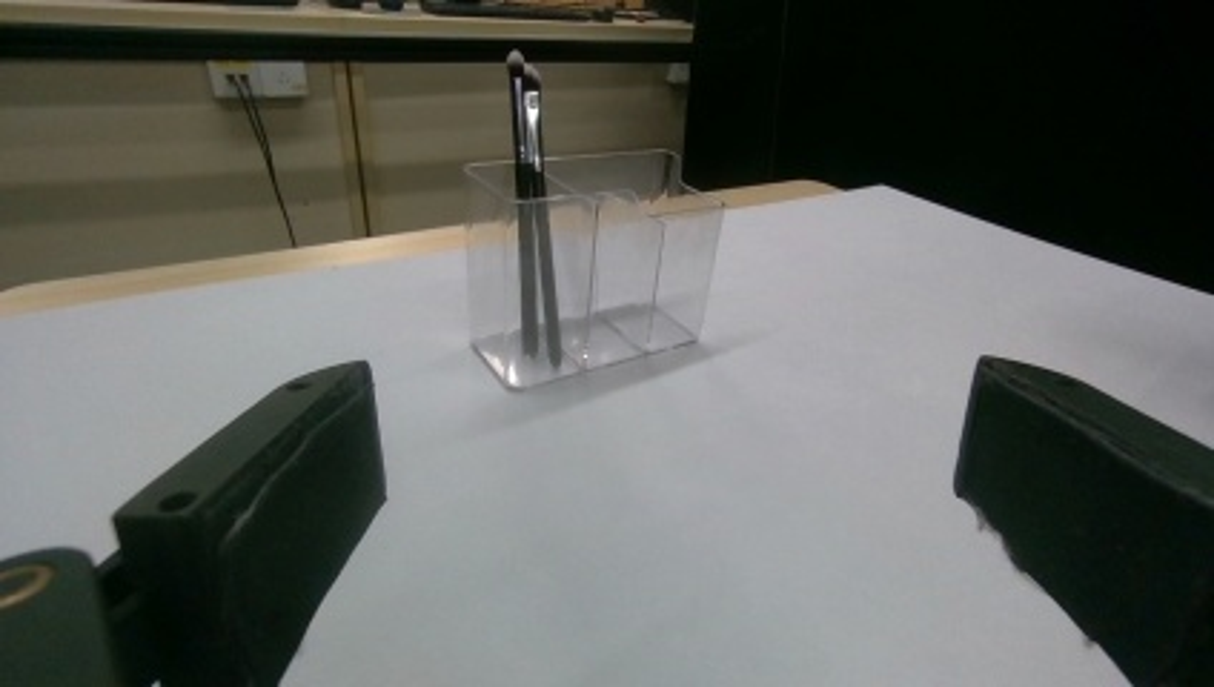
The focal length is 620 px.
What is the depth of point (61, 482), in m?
0.242
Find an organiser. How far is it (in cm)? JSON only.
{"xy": [591, 256], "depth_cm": 29.7}
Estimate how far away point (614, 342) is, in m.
0.334
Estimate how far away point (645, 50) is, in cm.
130.3
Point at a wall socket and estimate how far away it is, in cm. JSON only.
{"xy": [276, 78], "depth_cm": 123.8}
